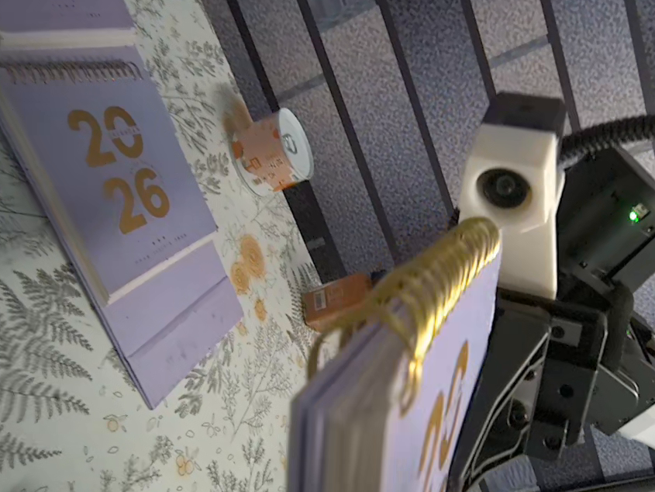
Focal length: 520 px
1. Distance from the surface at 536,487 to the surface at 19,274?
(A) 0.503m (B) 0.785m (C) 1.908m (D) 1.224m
(B)
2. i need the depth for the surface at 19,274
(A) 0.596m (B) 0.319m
(B)
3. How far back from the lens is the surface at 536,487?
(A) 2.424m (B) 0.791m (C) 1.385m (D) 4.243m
(B)
